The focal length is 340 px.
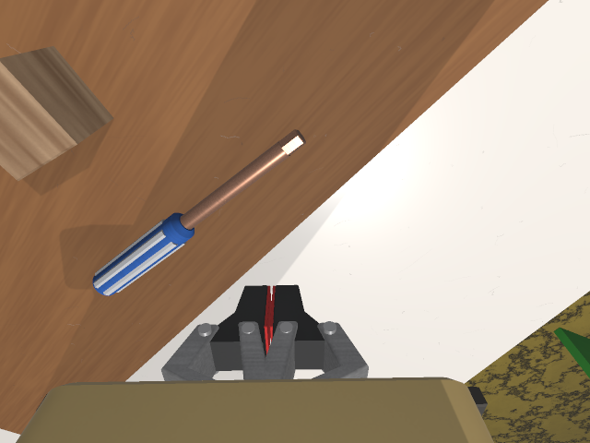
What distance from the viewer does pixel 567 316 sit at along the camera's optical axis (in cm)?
139.1

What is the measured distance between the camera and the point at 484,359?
10.86 inches

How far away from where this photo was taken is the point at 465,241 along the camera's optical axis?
20.7cm

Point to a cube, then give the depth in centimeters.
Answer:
(43, 110), 12.6 centimeters

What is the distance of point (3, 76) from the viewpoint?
0.118 metres

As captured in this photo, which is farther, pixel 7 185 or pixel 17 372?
pixel 17 372

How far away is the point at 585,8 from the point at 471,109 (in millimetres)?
54

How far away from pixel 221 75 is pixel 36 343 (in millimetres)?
253

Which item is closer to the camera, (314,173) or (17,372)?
(314,173)

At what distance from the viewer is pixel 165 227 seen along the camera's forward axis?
181 millimetres

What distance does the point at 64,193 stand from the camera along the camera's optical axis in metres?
0.185

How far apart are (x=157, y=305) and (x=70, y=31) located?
168 mm

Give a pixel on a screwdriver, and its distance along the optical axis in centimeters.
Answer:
(184, 224), 18.1 centimeters

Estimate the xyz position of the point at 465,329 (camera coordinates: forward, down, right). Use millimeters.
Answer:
(254, 82, 128)

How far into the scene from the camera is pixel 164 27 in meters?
0.141

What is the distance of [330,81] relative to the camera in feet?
0.504

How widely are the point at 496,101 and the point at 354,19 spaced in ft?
0.256

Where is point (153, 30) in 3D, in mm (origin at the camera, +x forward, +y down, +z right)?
(141, -80, -59)

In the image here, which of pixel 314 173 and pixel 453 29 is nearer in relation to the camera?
pixel 453 29
